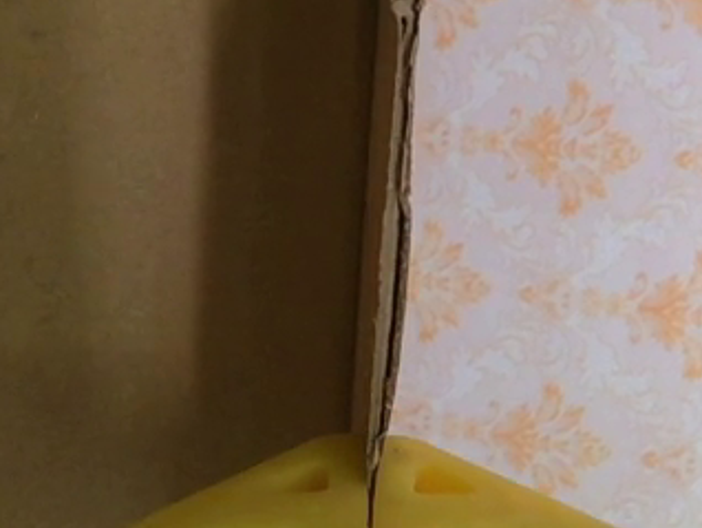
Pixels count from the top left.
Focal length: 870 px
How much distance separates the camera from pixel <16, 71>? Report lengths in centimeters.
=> Approximately 12.6 centimeters
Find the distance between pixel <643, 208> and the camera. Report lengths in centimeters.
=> Approximately 38.2 centimeters
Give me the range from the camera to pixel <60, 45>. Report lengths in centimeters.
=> Approximately 12.4 centimeters
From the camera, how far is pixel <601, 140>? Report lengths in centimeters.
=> Approximately 37.9 centimeters
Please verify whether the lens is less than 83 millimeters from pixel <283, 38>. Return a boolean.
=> False
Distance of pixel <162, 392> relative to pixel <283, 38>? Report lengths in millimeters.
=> Approximately 57 millimeters
